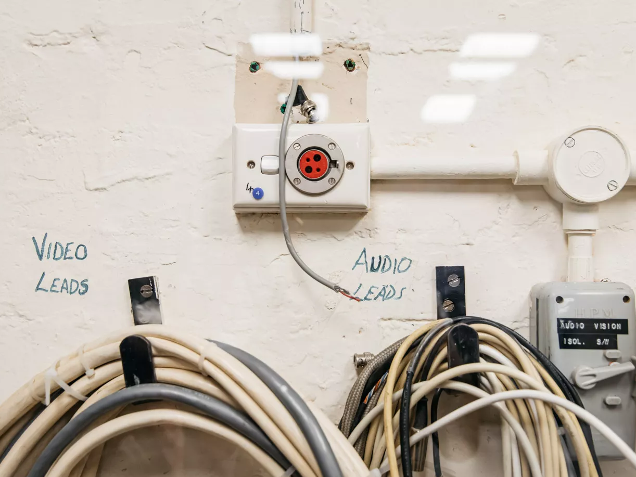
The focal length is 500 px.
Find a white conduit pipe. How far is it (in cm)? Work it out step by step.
Position in the image: (444, 167)
Edge pixels: (371, 167), (516, 165)
Size in the image = √((516 − 371)² + (167 − 165)²) = 145 px
Real size ≈ 12.7 cm
Depth = focal length × real size / size in the image = 500 × 12.7 / 145 = 43.8 cm
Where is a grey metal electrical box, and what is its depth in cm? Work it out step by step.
Position in the image: (594, 350)
Edge pixels: (562, 281), (633, 448)
Size in the image = √((633 − 562)² + (448 − 281)²) = 181 px
Real size ≈ 14.8 cm
Depth = focal length × real size / size in the image = 500 × 14.8 / 181 = 40.9 cm
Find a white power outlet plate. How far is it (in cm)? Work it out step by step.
Position in the image: (297, 200)
Edge pixels: (233, 170), (369, 168)
Size in the image = √((369 − 233)² + (170 − 168)²) = 136 px
Real size ≈ 11.7 cm
Depth = focal length × real size / size in the image = 500 × 11.7 / 136 = 43.0 cm
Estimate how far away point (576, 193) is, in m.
0.424
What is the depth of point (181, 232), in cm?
45.8
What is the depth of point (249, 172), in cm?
43.3
